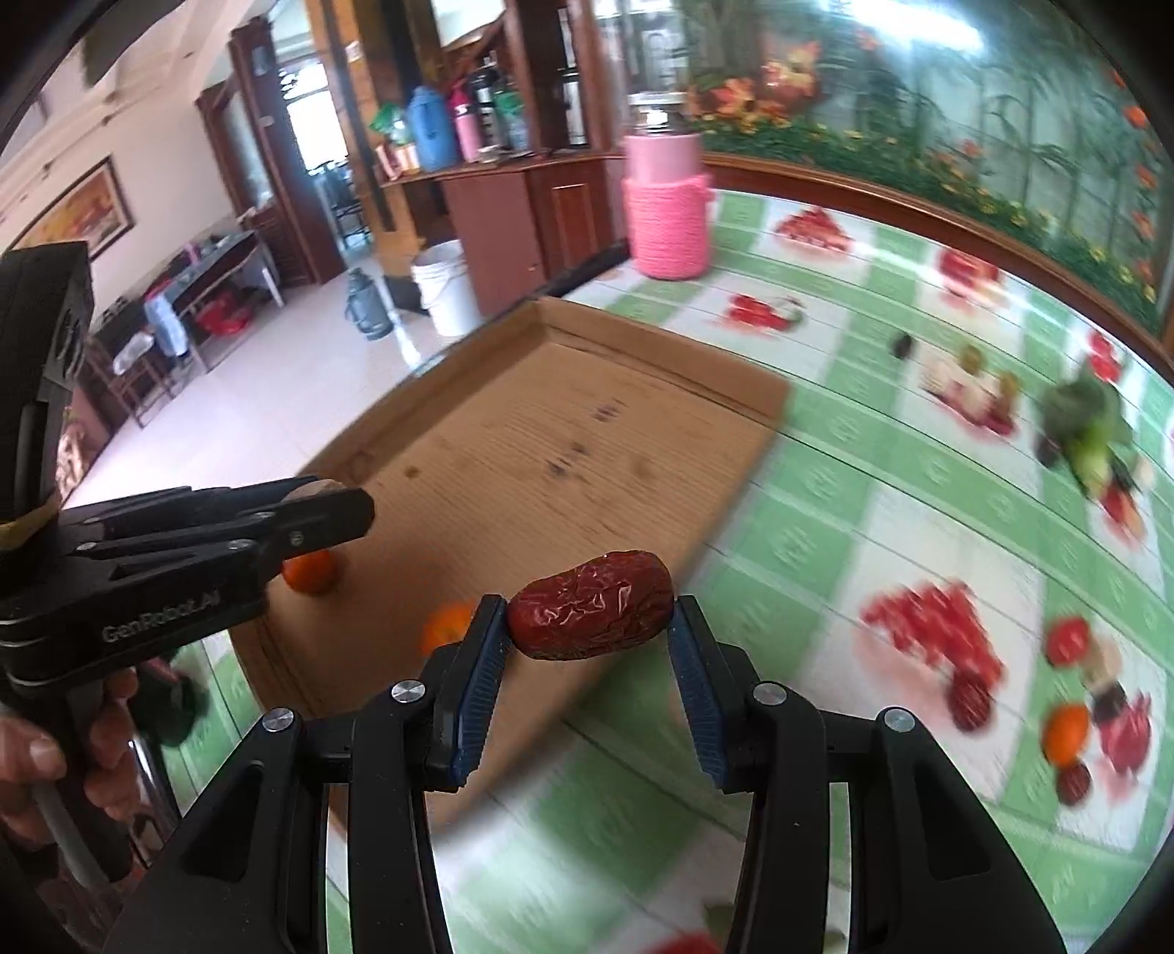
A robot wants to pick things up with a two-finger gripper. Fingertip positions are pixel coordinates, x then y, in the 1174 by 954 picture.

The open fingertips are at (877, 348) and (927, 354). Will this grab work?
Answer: Yes

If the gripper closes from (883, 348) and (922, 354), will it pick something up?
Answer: Yes

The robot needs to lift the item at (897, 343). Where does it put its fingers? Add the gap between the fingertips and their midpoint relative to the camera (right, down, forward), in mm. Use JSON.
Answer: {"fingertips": [[888, 331], [917, 371]], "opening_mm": 55, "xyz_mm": [259, -114, 287]}

